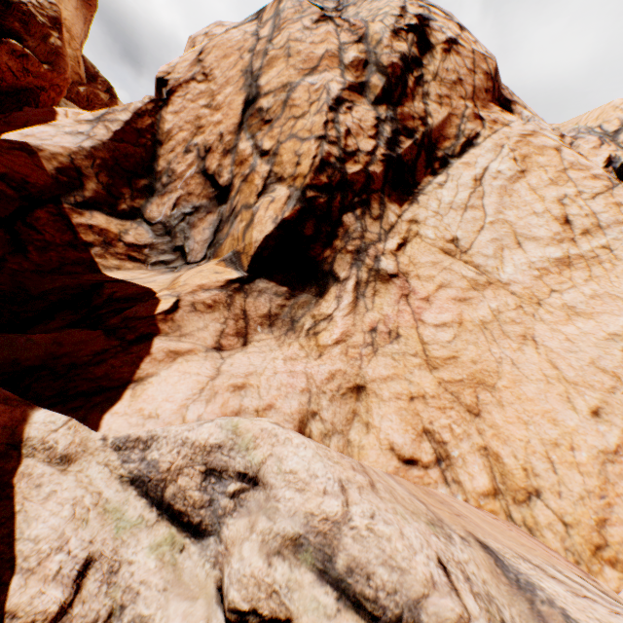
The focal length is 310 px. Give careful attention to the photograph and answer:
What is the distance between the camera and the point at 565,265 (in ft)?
37.5

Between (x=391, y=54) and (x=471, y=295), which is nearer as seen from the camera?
(x=471, y=295)

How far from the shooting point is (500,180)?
13273 mm

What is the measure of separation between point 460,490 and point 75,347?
9572 millimetres

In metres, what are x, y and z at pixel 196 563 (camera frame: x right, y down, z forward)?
(-1.57, 3.43, 4.25)

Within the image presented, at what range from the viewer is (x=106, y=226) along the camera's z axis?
13.2 metres

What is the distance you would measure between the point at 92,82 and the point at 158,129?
66164 millimetres

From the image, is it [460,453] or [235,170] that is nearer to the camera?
[460,453]

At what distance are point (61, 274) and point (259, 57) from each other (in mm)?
12753

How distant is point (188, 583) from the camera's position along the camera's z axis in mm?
4035

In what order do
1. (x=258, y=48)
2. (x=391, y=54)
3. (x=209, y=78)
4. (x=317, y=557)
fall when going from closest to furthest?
(x=317, y=557), (x=391, y=54), (x=258, y=48), (x=209, y=78)

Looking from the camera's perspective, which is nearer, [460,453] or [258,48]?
[460,453]

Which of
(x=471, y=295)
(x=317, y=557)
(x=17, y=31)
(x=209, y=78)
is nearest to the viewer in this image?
(x=317, y=557)

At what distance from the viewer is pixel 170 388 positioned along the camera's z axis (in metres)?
7.18

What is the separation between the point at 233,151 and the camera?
13.7 metres

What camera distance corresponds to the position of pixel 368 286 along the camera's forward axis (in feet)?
35.4

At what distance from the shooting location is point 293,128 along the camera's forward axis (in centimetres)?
1237

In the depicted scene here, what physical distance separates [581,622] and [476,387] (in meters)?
5.92

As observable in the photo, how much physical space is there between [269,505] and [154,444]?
215cm

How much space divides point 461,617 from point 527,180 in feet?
50.7

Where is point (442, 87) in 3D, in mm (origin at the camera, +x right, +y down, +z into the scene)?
(6003, -10287, 14281)

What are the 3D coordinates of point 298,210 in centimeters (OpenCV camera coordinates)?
(-48, -364, 1127)

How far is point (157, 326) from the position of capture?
27.1 ft
